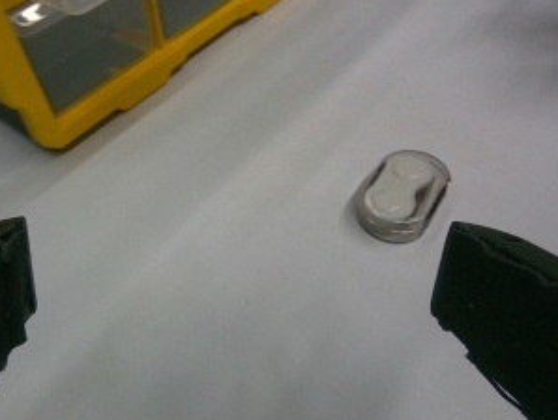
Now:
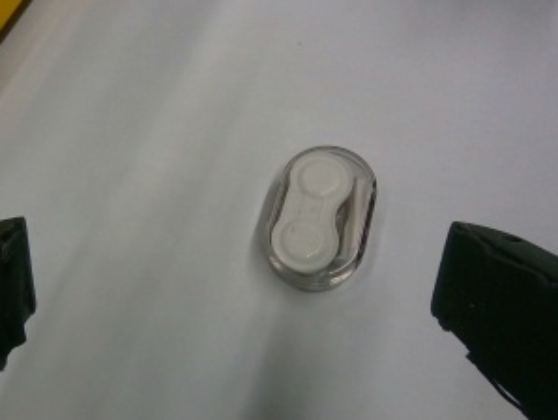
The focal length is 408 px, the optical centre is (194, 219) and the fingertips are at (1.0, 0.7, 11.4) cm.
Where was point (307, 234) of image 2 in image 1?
[392, 197]
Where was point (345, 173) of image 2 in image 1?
[428, 170]
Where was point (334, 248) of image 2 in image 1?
[410, 209]
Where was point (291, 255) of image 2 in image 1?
[377, 207]
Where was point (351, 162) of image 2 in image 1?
[433, 165]
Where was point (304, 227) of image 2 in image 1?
[390, 193]
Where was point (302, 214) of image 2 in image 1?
[391, 186]
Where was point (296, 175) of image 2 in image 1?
[391, 163]
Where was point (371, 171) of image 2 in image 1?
[448, 172]
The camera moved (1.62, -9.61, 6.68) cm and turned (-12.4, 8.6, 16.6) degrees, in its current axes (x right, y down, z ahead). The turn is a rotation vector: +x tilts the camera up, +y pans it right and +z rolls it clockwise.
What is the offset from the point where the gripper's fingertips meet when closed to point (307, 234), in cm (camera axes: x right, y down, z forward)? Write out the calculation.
Same point in image 1: (392, 197)
Lens distortion: small
Corrected for the turn = (392, 197) rotated by (12.4, -8.6, -16.6) degrees = (302, 63)
Shift in y = 63 - 234 = -171 px
Pixels from centre = 63 - 219 = -156 px
Depth = (focal length * move down - pixels from centre * move ahead) / shift = (408 * (-9.61) - (-156) * 6.68) / (-171) = (-3920.88 - (-1042.08)) / (-171) = -2878.8 / (-171) = 16.8 cm
Right of the camera = (x - centre x) * depth / focal length = (307 - 194) * 16.8 / 408 = 4.7 cm
Down from the camera = (y - centre y) * depth / focal length = (234 - 219) * 16.8 / 408 = 0.6 cm
Offset = (right, down, depth) - fingertips = (4.7, 0.6, 16.8) - (1.0, 0.7, 11.4) = (3.7, -0.1, 5.4) cm
Would the fingertips close on that exact spot? no
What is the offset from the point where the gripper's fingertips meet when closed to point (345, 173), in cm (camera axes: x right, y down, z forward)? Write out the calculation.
Same point in image 1: (428, 170)
Lens distortion: small
Corrected for the turn = (428, 170) rotated by (12.4, -8.6, -16.6) degrees = (330, 27)
Shift in y = 27 - 173 = -146 px
Pixels from centre = 27 - 219 = -192 px
Depth = (focal length * move down - pixels from centre * move ahead) / shift = (408 * (-9.61) - (-192) * 6.68) / (-146) = (-3920.88 - (-1282.56)) / (-146) = -2638.32 / (-146) = 18.1 cm
Right of the camera = (x - centre x) * depth / focal length = (345 - 194) * 18.1 / 408 = 6.7 cm
Down from the camera = (y - centre y) * depth / focal length = (173 - 219) * 18.1 / 408 = -2.0 cm
Offset = (right, down, depth) - fingertips = (6.7, -2.0, 18.1) - (1.0, 0.7, 11.4) = (5.7, -2.7, 6.7) cm
Would the fingertips close on that exact spot? no
